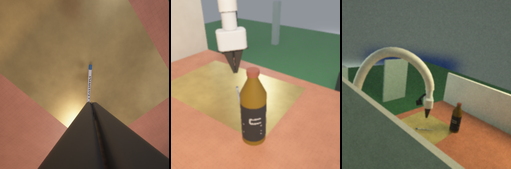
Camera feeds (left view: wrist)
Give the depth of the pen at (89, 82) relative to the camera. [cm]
roughly 19.1 centimeters
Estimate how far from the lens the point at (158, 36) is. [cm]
roughly 17.7 centimeters
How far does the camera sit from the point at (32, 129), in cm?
roughly 23.2 centimeters
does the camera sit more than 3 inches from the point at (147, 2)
yes
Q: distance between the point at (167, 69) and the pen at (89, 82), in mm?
roughly 216 millimeters
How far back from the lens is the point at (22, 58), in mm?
roughly 178 millimeters
